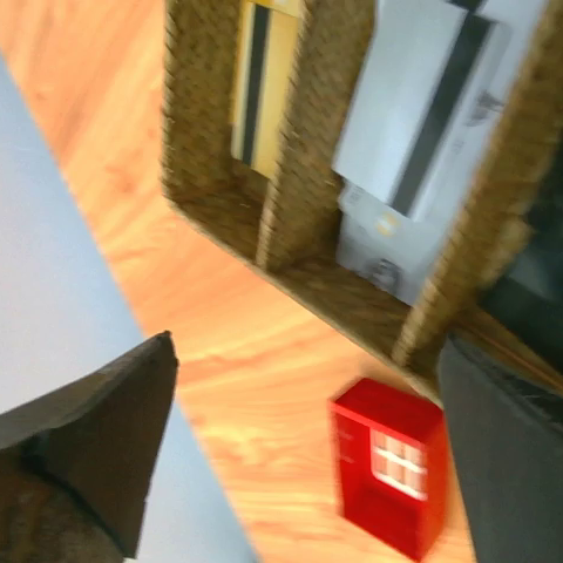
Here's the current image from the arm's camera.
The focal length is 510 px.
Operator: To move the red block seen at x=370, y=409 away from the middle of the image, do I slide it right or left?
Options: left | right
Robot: right
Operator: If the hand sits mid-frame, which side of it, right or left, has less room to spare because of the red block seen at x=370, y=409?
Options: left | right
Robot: right
